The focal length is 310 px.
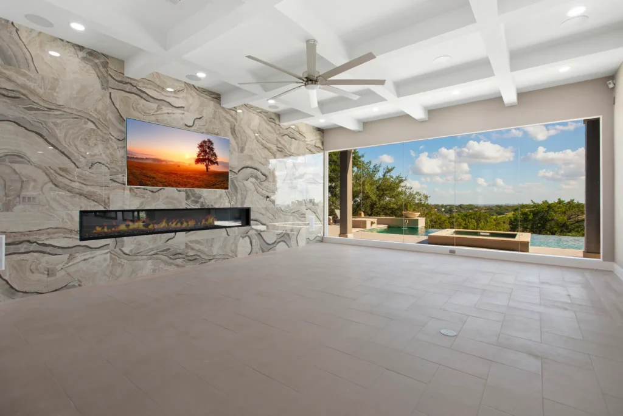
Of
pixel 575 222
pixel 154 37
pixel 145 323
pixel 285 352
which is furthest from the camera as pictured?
pixel 575 222

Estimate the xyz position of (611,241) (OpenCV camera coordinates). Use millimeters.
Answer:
(5104, 565, 5230)

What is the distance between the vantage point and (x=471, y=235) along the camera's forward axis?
6.87m

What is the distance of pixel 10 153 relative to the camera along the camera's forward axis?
372cm

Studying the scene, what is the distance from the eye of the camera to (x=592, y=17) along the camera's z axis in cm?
368

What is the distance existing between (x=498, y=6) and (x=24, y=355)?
5345 millimetres

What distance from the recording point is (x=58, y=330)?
2861 millimetres

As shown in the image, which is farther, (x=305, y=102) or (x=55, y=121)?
(x=305, y=102)

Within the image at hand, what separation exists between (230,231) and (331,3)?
4.46 metres

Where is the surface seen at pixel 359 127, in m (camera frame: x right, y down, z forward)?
(1.28, -2.14, 8.15)

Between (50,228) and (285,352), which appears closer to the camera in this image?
(285,352)

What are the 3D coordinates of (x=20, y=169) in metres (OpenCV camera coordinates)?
(-3.60, -0.47, 3.80)

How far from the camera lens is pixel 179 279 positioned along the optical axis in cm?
472

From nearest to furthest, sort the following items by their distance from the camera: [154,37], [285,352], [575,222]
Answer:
1. [285,352]
2. [154,37]
3. [575,222]

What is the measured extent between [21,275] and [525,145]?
853 cm

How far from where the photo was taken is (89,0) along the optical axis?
10.8 ft

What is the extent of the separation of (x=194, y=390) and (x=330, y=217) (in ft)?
24.6

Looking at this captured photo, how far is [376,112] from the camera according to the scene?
7273 mm

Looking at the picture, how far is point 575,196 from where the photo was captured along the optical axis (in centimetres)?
575

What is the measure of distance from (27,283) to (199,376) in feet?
10.8

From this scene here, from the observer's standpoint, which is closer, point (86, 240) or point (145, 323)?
point (145, 323)

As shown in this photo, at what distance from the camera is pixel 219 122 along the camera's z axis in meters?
6.16

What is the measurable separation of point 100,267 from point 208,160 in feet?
8.36
